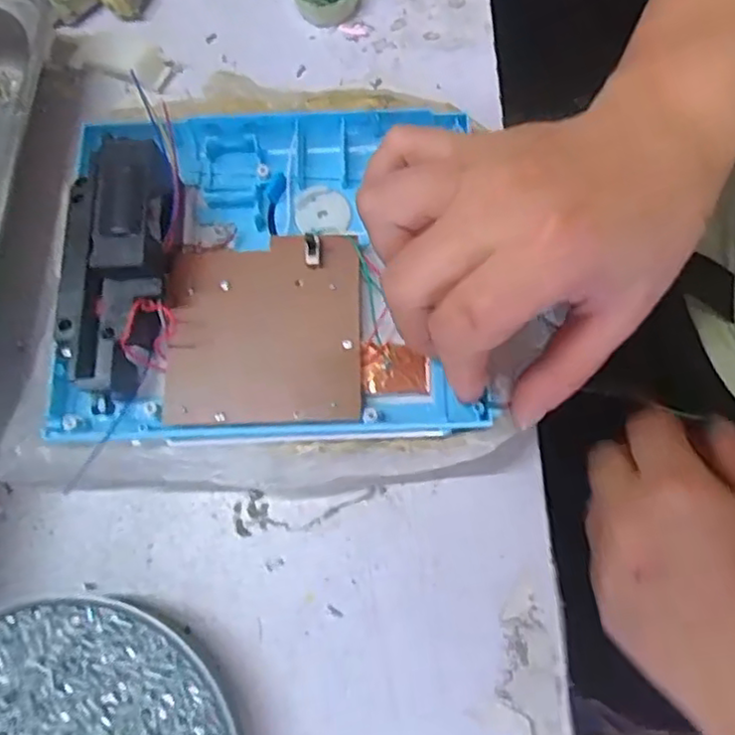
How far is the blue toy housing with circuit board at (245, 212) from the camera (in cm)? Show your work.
Edge pixels: (47, 408), (498, 411)
True size: about 17.1 cm
Size in the image = sqrt((498 - 47)^2 + (411 - 408)^2) = 451 px
Focal length: about 660 px
Depth = focal length * true size / size in the image = 660 * 17.1 / 451 = 25.0 cm
